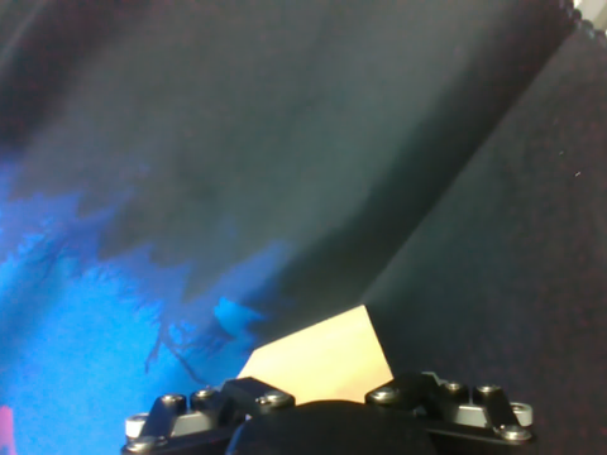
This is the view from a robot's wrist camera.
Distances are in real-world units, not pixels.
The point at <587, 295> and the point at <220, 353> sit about 18.9 centimeters from each other.
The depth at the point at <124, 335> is 29.5 centimeters.
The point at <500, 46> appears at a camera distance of 28.4 centimeters.
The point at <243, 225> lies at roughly 29.2 centimeters from the camera.
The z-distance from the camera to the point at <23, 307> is 29.7 centimeters.
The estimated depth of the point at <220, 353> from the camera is 29.3 centimeters.
